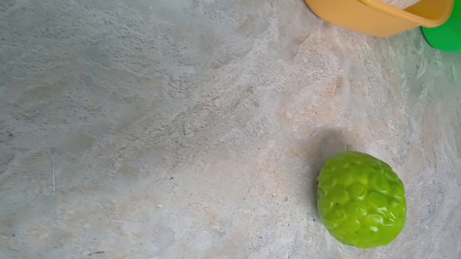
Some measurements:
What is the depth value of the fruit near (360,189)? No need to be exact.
214 millimetres.
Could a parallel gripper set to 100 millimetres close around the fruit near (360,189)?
Yes.
